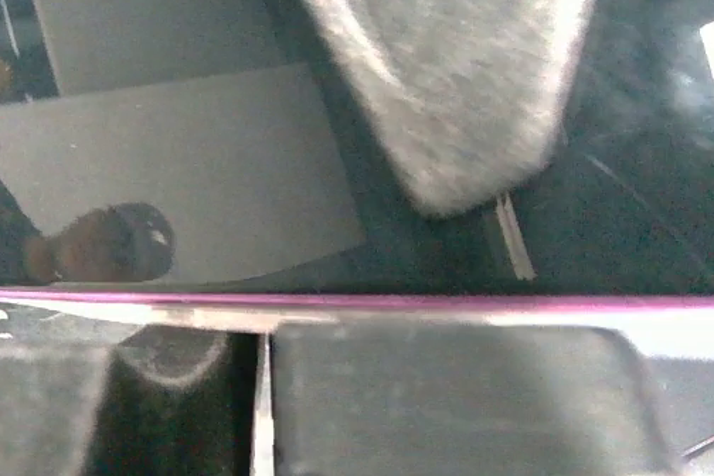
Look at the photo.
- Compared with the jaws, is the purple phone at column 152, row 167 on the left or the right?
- left
